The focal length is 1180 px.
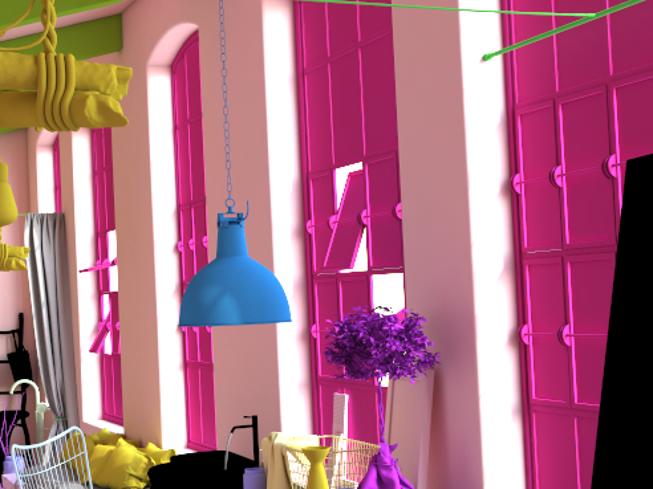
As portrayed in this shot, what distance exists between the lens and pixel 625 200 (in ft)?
12.5

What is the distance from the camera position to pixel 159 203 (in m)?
8.73

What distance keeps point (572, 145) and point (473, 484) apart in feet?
4.55

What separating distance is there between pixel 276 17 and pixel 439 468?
2895 mm

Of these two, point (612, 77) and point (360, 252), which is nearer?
point (612, 77)

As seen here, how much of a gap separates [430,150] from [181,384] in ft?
14.1

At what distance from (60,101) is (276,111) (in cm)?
365

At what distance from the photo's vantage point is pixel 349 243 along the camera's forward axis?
19.9 ft

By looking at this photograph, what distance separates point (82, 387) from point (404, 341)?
22.5 ft

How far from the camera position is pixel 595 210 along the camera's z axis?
4362mm

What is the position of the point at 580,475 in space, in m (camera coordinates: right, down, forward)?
(0.94, 0.86, 4.48)

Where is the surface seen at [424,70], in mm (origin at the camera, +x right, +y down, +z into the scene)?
(405, -729, 5009)

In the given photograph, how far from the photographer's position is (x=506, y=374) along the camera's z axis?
187 inches

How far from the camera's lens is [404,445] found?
16.6 ft

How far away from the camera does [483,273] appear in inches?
186

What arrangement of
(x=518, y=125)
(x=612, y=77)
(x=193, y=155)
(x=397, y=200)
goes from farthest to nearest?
(x=193, y=155)
(x=397, y=200)
(x=518, y=125)
(x=612, y=77)

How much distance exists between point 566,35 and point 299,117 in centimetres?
243

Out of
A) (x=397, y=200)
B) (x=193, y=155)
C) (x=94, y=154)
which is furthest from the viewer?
(x=94, y=154)

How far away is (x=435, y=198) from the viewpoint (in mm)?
4945

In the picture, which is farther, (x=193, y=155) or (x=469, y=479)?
(x=193, y=155)

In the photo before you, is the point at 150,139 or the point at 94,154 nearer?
the point at 150,139

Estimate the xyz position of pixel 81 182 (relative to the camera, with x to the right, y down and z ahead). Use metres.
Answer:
(-2.34, -0.60, 11.10)

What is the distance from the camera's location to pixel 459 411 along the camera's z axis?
15.8ft
